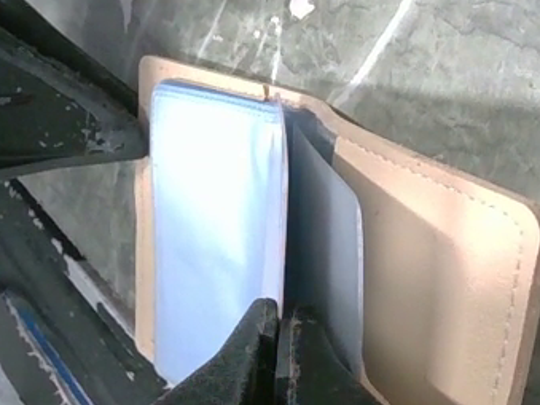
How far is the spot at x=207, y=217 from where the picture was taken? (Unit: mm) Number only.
195

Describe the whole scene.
An open beige holder with stitched edges lies on a scuffed grey surface, with pale blue, sleeve-like leaves inside it. Dark gripper fingers reach in from the bottom edge, close to the leaves. More dark, worn-looking parts can be seen along the left side.

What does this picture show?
It shows a dark gripper at the pale blue inner leaves of an open beige holder on a grey, marked surface.

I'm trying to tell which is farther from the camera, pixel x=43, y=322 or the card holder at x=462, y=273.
pixel x=43, y=322

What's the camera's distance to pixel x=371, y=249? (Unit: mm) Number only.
151

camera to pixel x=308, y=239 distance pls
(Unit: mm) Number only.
162

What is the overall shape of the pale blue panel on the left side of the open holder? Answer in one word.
Rectangular

